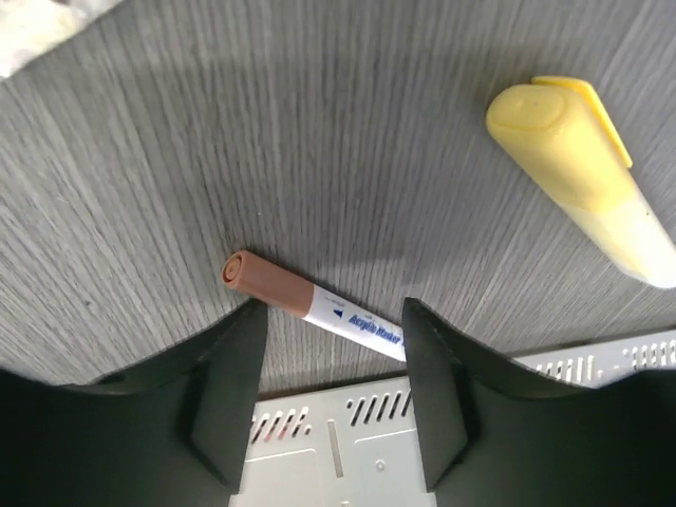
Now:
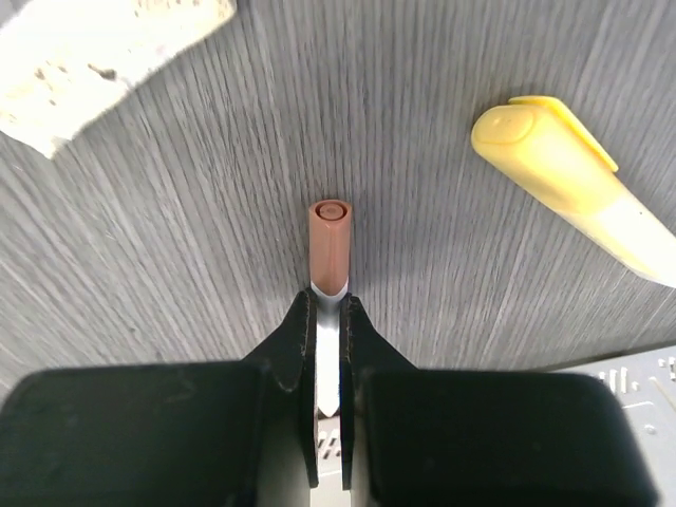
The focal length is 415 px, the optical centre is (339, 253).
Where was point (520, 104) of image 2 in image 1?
[546, 84]
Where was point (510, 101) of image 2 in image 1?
[534, 81]
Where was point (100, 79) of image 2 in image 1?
[50, 3]
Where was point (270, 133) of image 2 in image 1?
[262, 92]
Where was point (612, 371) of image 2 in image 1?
[579, 358]
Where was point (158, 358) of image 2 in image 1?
[117, 333]
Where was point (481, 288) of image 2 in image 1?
[467, 276]
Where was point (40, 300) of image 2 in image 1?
out of view
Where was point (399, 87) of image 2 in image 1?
[416, 51]
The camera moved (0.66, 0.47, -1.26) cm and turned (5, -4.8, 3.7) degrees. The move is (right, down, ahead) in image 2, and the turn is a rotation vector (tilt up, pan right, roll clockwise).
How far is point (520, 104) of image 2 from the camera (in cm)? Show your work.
Same point in image 1: (546, 84)
Lens distortion: small
Corrected for the turn = (546, 84) rotated by (-5, 4.8, -3.7) degrees = (573, 104)
Shift in x = 573 − 520 = 53 px
Pixels from centre = 573 − 339 = 234 px
Depth = (focal length × move right − pixels from centre × move ahead) ÷ shift = (415 × 0.66 − 234 × (-1.26)) ÷ 53 = (273.9 − (-294.84)) ÷ 53 = 568.74 ÷ 53 = 10.7 cm
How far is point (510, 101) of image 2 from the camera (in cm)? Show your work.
Same point in image 1: (534, 81)
Lens distortion: small
Corrected for the turn = (534, 81) rotated by (-5, 4.8, -3.7) degrees = (560, 103)
Shift in x = 560 − 510 = 50 px
Pixels from centre = 560 − 339 = 221 px
Depth = (focal length × move right − pixels from centre × move ahead) ÷ shift = (415 × 0.66 − 221 × (-1.26)) ÷ 50 = (273.9 − (-278.46)) ÷ 50 = 552.36 ÷ 50 = 11.0 cm
